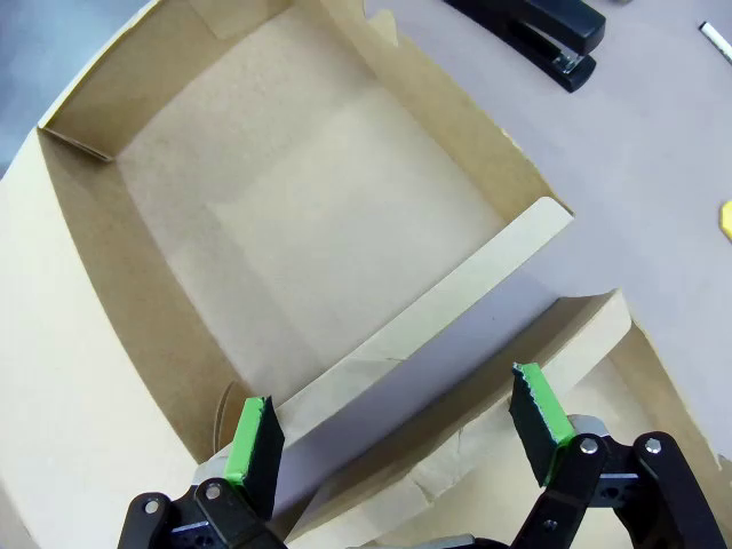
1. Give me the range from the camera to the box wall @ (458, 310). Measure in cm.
Its depth is about 14.6 centimeters.
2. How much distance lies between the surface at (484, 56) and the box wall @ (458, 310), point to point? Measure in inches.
Approximately 7.4 inches.
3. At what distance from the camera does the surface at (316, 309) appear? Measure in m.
About 0.243 meters.
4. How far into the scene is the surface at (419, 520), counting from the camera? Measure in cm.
The depth is 22.7 centimeters.
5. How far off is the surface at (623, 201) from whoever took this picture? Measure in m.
Its depth is about 0.222 meters.
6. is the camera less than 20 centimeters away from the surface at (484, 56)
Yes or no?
No.
